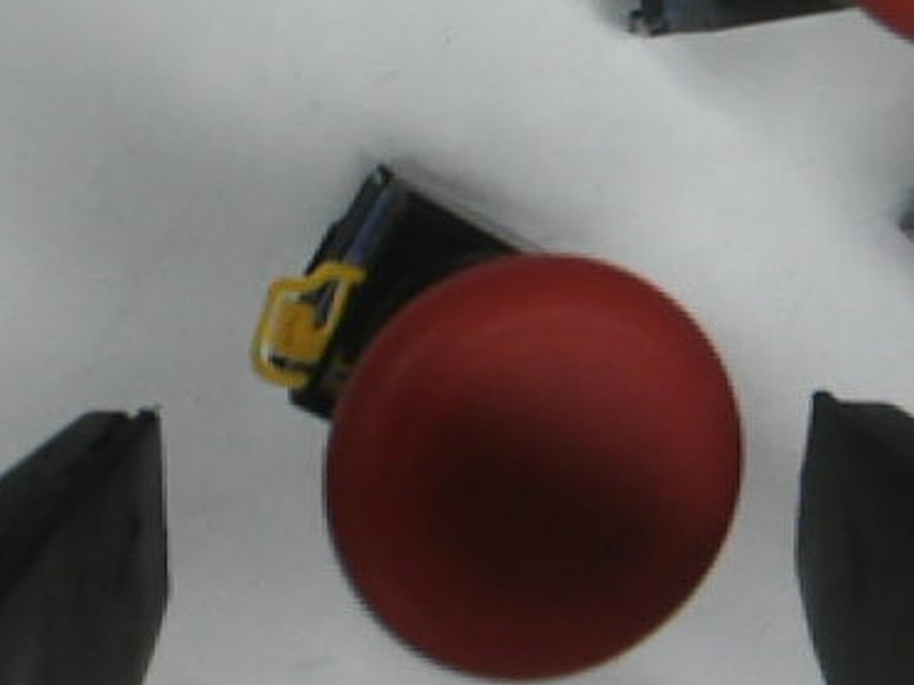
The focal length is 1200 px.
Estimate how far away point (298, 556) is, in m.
0.183
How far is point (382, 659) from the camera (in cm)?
18.6
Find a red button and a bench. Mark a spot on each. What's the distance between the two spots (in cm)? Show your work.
Red button: at (531, 465), depth ~ 10.6 cm
Bench: at (65, 42), depth ~ 16.9 cm
Offset across the image ~ 7.8 cm
Depth offset = 16.9 - 10.6 = 6.3 cm
Distance = sqrt(offset across the image**2 + depth offset**2) = sqrt(7.8**2 + 6.3**2) = 10.0 cm
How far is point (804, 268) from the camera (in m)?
0.190
